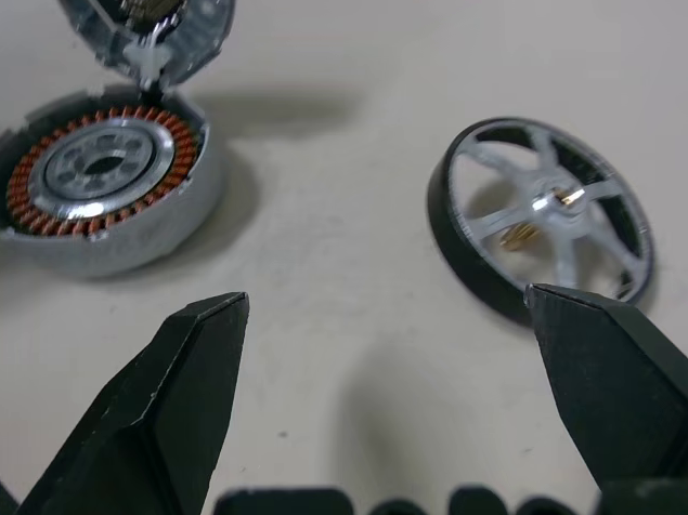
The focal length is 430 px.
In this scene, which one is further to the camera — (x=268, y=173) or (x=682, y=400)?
(x=268, y=173)

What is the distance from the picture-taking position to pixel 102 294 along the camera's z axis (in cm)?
17.1

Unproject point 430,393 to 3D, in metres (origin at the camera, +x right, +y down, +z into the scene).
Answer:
(0.031, 0.048, 0.151)

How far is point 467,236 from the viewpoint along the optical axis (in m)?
0.143

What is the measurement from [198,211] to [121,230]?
0.103 ft

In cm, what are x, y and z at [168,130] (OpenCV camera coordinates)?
(-8.0, -5.8, 19.2)

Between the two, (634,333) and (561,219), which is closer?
(634,333)

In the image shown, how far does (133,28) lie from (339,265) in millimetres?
142

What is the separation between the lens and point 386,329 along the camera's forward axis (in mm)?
165

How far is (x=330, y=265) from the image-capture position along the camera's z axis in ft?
0.589

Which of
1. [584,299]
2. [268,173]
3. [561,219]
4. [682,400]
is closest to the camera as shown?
[682,400]

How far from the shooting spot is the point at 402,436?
0.468 feet

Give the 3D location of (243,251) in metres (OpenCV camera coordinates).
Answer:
(-0.043, -0.002, 0.181)

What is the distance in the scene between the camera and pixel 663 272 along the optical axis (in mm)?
179

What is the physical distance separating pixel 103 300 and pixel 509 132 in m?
0.181

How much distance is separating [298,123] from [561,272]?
147 millimetres

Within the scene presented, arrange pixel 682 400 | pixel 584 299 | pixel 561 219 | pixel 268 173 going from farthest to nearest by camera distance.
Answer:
1. pixel 268 173
2. pixel 561 219
3. pixel 584 299
4. pixel 682 400

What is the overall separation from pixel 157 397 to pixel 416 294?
0.127 metres

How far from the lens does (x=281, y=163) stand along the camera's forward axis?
0.209 m

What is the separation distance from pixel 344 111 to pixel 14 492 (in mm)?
210

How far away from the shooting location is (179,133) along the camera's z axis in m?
0.190

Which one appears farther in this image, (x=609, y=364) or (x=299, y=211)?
(x=299, y=211)

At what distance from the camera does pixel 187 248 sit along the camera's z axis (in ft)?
0.598
